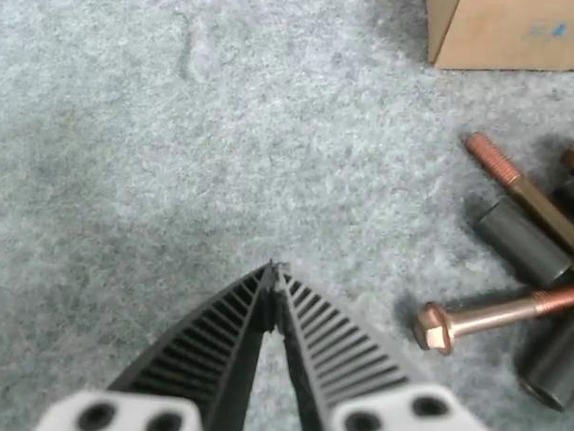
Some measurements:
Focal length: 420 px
Q: depth from camera for the box at (505, 27)
[A] 9.9 cm [B] 17.7 cm
A: [B]
Q: depth from camera for pixel (231, 107)
[A] 21.0 cm [B] 44.3 cm
A: [A]
Q: depth from camera for pixel (162, 119)
[A] 21.0 cm [B] 14.9 cm
A: [A]
Q: depth from camera for pixel (81, 63)
[A] 38.6 cm [B] 66.0 cm [C] 13.2 cm [D] 22.6 cm
A: [D]
